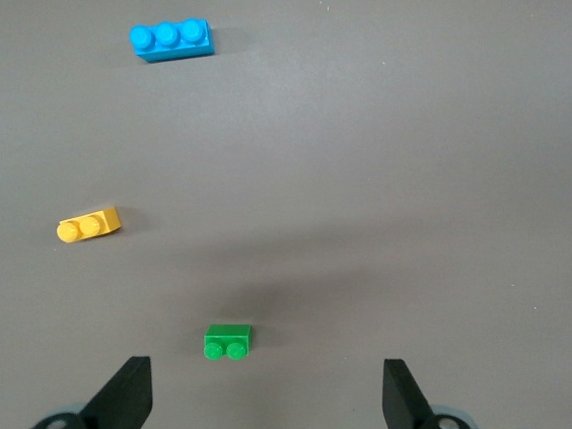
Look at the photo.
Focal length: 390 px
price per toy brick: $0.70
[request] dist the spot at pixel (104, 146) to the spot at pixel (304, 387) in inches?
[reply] 18.5 inches
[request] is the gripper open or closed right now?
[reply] the gripper is open, with its two fingers wide apart.
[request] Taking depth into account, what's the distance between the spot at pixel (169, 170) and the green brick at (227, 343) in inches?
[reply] 10.1 inches
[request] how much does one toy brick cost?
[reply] one toy brick costs $0.70.
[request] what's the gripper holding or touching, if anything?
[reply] it isn't holding or touching anything.
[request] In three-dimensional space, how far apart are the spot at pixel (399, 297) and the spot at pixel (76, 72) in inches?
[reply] 21.9 inches
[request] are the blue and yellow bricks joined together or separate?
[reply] they're separate, lying apart from each other.
